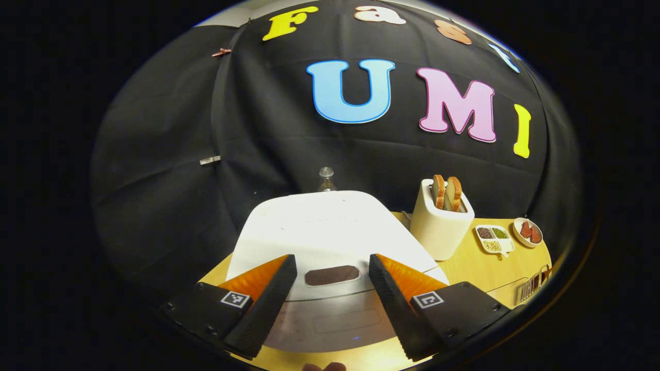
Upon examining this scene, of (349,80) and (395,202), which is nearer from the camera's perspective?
(349,80)

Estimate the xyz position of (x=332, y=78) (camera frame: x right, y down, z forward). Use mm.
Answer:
(1, -461, 476)

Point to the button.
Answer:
[331, 275]

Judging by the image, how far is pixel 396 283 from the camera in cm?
9.3

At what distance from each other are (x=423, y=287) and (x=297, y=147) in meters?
0.632

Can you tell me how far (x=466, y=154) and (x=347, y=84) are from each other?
51.8 cm

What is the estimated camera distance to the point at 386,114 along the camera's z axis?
0.492 metres

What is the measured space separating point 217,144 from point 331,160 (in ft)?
1.891

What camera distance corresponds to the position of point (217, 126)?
611 millimetres

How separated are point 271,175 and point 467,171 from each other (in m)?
0.819

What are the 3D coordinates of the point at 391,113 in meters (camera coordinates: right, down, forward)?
(0.205, -0.294, 0.486)

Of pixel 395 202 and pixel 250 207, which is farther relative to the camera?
pixel 250 207

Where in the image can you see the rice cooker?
(330, 232)

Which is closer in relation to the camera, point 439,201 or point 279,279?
point 279,279

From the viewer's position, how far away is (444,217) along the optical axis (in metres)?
0.278

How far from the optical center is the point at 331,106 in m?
0.525

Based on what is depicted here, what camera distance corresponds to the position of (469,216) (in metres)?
0.263

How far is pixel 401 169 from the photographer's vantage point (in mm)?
560

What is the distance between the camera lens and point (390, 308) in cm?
7.7
